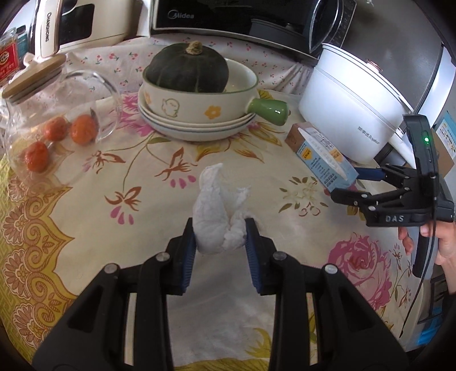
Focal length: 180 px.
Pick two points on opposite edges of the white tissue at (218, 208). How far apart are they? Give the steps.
Physical span ≈ 3.3 cm
Edges: (193, 211), (243, 206)
Apparent span = √((243 − 193)² + (211 − 206)²) = 50 px
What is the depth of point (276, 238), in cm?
15.7
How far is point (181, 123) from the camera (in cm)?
17.5
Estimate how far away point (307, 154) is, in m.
0.23
